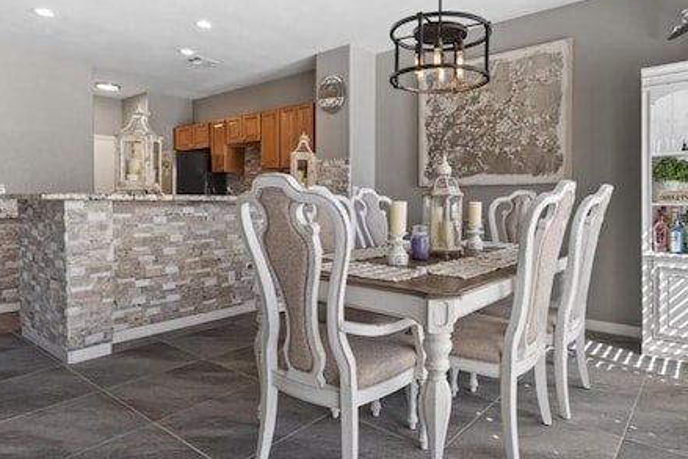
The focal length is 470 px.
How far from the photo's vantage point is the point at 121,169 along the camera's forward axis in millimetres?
3777

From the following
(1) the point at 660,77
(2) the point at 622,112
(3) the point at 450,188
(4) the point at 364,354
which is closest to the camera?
(4) the point at 364,354

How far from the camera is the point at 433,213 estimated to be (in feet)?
7.88

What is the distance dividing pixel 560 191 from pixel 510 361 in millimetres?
635

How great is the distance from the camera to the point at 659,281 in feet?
9.17

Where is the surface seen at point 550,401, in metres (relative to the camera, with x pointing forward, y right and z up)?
(2.27, 1.02, -0.85)

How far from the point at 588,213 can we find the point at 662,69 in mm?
1390

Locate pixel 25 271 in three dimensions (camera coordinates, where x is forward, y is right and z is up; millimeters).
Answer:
(3584, -2230, -294)

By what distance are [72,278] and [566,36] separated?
383cm

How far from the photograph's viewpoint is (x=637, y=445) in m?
1.84

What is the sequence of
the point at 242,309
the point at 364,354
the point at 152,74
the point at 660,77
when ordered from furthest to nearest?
the point at 152,74 → the point at 242,309 → the point at 660,77 → the point at 364,354

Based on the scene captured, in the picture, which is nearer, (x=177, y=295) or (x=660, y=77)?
(x=660, y=77)

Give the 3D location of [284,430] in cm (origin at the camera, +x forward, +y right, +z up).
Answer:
(211, -25, -87)

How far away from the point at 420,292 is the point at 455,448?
809mm

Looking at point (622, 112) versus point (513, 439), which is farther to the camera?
point (622, 112)

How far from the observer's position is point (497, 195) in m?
3.93

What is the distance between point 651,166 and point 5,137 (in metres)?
5.88

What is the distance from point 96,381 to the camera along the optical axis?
276 centimetres

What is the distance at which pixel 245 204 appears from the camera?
1604 mm

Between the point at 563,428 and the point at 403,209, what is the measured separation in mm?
1187

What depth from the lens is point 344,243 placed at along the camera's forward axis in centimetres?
142

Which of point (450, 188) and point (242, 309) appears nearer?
point (450, 188)

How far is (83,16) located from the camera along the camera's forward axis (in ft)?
13.5
